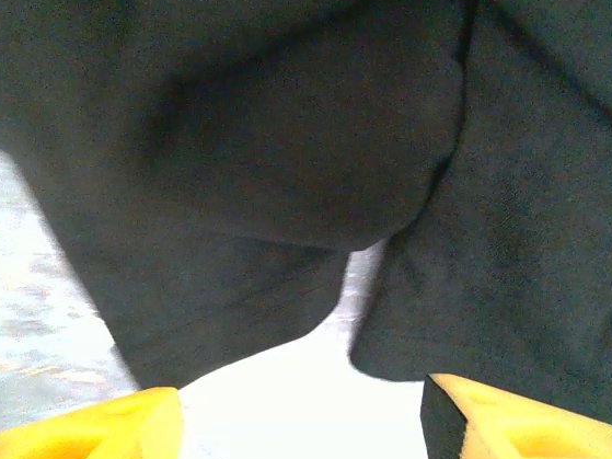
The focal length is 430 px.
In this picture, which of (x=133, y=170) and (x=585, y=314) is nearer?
(x=133, y=170)

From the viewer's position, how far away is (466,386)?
0.08 metres

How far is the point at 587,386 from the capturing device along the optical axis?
177 millimetres

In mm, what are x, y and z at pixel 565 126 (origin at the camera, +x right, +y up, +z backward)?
(94, 37, -157)

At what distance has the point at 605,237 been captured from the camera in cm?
16.7

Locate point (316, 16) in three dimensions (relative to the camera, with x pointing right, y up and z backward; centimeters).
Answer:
(0.4, 7.0, -14.3)

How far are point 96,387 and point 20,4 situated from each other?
0.447ft

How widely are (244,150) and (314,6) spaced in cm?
5.3

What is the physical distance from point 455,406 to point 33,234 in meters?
0.15

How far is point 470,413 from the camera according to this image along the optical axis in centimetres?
7.2

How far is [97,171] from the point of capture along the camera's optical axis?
148 mm

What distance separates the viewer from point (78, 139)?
0.478 feet

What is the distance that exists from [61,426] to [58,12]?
13.0 centimetres

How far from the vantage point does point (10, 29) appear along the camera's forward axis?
0.451ft

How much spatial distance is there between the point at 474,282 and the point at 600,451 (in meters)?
0.11

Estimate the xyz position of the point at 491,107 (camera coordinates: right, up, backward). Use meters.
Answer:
(0.065, 0.043, -0.154)

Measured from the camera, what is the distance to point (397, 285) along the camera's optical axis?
0.16m

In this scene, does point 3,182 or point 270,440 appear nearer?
point 3,182

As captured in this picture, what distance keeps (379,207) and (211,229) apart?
0.200 ft

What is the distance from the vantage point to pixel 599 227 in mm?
166

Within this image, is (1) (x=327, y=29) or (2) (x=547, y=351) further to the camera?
(2) (x=547, y=351)
